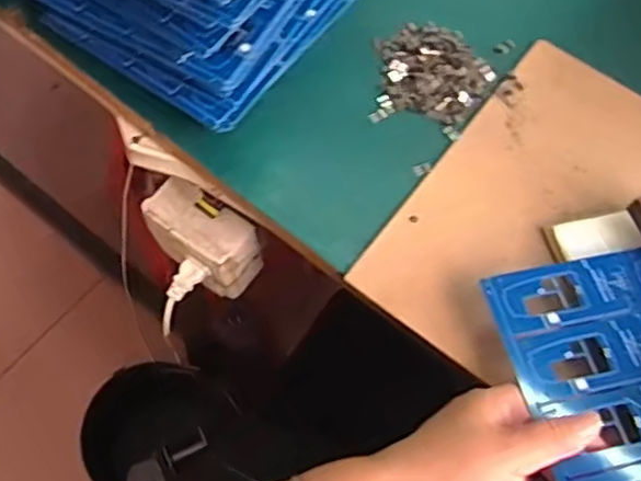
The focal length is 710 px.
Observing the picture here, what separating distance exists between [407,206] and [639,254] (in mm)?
145

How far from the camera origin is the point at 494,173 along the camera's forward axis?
51.4 cm

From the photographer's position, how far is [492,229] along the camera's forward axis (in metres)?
0.494

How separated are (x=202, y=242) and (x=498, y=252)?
0.714 ft

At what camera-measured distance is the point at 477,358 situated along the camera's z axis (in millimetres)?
447

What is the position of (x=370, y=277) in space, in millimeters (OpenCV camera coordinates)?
(31, 24, 466)

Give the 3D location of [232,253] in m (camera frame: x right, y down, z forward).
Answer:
(-0.070, 0.010, 0.546)

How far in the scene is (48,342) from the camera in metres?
1.120

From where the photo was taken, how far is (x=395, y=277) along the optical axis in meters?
0.469

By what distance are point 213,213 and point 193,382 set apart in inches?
20.35

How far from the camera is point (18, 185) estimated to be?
1.172 meters

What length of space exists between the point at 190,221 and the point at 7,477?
2.477ft

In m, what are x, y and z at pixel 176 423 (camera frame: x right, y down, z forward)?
(-0.223, 0.281, 1.074)

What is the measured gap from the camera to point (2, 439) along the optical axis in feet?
3.539

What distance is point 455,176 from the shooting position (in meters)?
0.509

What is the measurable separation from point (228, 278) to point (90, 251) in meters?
0.674

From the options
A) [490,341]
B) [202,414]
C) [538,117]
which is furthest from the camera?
[202,414]

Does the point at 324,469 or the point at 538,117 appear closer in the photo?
the point at 324,469

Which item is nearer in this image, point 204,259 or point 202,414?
point 204,259

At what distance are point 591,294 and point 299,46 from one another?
0.267 metres

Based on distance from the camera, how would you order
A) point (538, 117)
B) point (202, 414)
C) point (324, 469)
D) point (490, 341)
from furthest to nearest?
point (202, 414) > point (538, 117) > point (490, 341) > point (324, 469)

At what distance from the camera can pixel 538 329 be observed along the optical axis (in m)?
0.436

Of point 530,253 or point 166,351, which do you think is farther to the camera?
point 166,351
